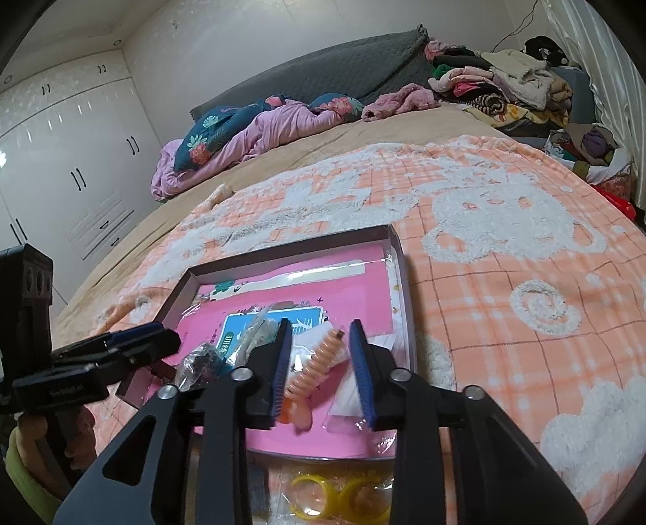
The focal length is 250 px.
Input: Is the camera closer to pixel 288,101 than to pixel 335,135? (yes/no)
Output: No
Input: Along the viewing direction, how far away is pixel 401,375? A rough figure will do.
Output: 76 millimetres
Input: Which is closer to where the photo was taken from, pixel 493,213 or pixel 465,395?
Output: Pixel 465,395
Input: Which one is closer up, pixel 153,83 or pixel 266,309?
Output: Pixel 266,309
